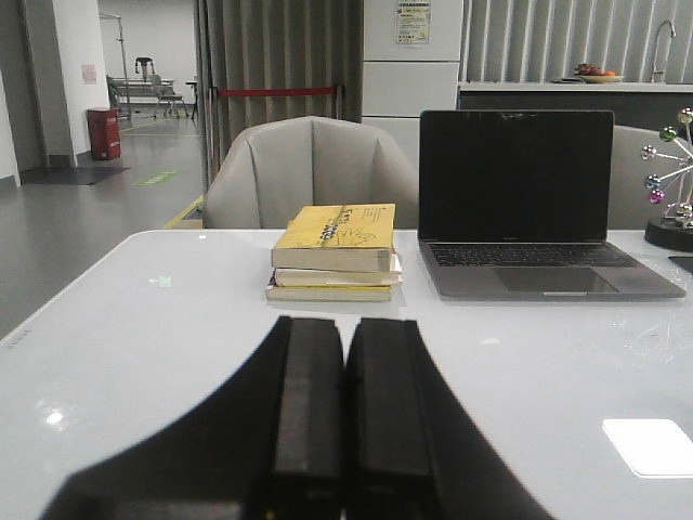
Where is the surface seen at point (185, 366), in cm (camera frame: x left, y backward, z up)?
(15.5, -51.1, -12.5)

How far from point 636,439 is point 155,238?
723mm

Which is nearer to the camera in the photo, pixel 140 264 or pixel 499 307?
pixel 499 307

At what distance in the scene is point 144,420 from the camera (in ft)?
1.42

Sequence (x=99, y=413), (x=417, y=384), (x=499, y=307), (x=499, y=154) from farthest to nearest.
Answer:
(x=499, y=154)
(x=499, y=307)
(x=99, y=413)
(x=417, y=384)

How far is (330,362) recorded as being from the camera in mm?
101

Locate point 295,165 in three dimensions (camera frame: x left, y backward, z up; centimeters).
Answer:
(11.9, -120.5, 16.1)

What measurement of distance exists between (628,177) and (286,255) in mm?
820

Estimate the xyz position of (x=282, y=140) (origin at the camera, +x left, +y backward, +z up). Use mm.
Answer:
(147, -1193, 215)

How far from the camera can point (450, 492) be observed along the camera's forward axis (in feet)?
0.23

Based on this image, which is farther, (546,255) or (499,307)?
(546,255)

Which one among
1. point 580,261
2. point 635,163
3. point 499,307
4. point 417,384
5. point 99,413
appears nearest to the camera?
point 417,384

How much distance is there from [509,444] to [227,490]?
38.8 cm

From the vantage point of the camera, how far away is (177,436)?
76 mm

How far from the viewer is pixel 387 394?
8.8 centimetres

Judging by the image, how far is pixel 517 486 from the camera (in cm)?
7.2

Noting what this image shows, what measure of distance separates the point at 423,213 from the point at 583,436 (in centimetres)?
47.3

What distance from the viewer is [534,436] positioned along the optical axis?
1.362ft

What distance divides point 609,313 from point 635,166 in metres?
0.61

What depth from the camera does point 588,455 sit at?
394 mm

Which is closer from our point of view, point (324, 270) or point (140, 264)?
point (324, 270)

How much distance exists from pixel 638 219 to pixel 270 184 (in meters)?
0.77

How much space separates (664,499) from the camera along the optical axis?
0.35 m
